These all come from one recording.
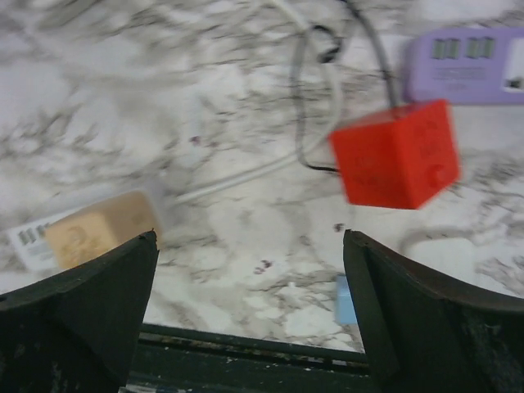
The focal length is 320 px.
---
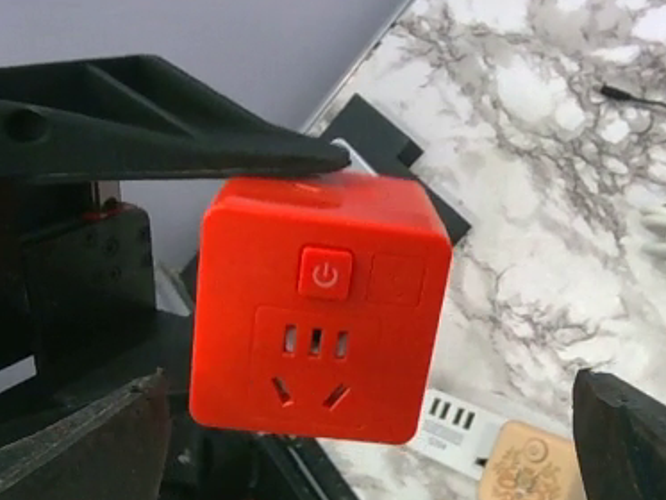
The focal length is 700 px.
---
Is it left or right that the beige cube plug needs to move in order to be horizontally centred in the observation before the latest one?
right
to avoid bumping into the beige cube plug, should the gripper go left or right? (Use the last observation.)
left
